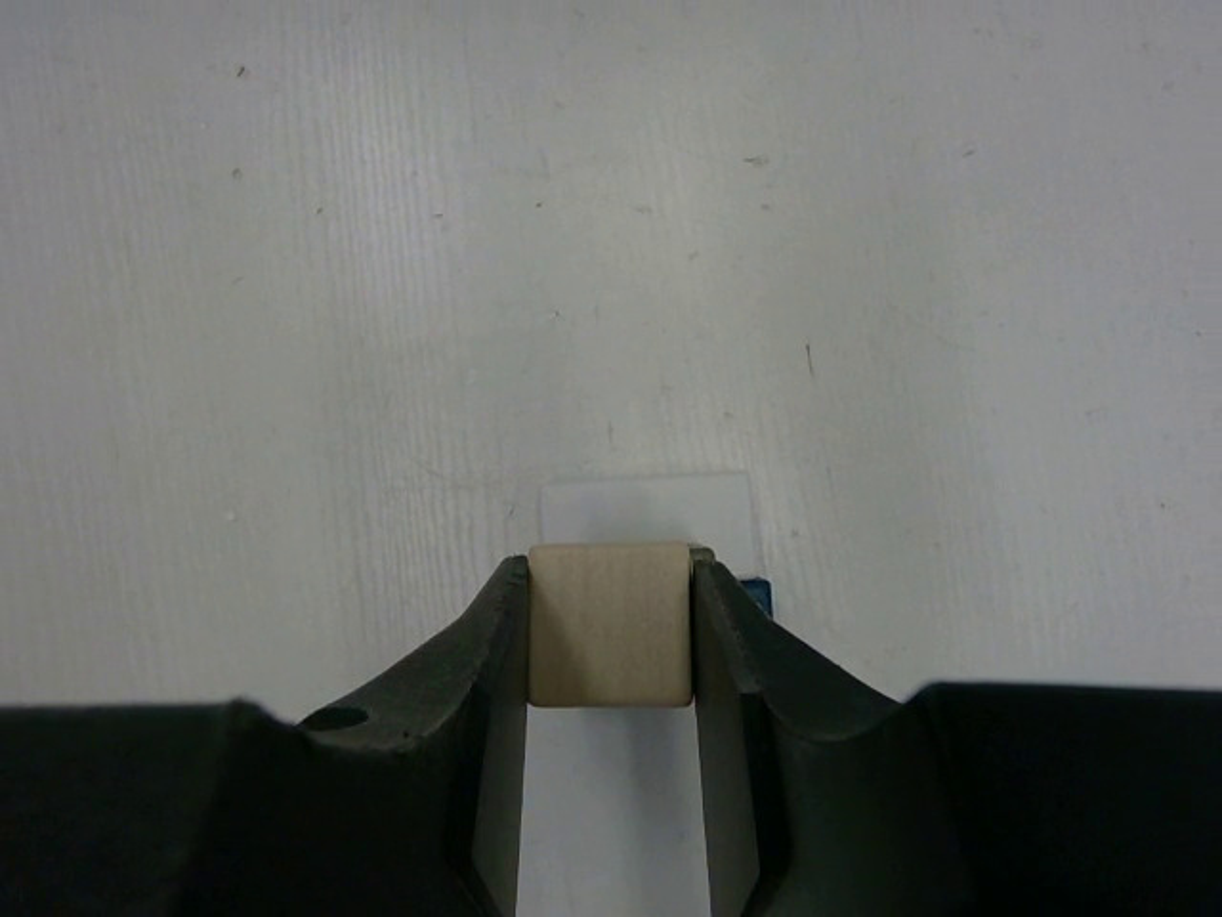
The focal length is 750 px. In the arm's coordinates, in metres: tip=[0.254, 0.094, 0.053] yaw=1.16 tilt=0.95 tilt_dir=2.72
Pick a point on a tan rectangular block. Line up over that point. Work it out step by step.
Tan rectangular block: pixel (608, 602)
Where the gripper would land: (619, 560)
Error right in the image: about -0.002 m
Error up in the image: about -0.006 m
Image right, in the arm's axes = (cos(yaw), sin(yaw)) = (cos(1.16), sin(1.16)) = (0.399, 0.917)
Image up, in the arm's axes = (-sin(yaw), cos(yaw)) = (-0.917, 0.399)
Move = error right * image right + error up * image up = -0.002 * (0.399, 0.917) + (-0.006) * (-0.917, 0.399) = (0.005, -0.004) m
Target = tip + move = (0.254, 0.094) + (0.005, -0.004) = (0.259, 0.090) m
Distance to move = sqrt(0.005^2 + (-0.004)^2) = 0.006 m
Lined up to begin with (within 0.02 m)? 0.006 < 0.02, so yes
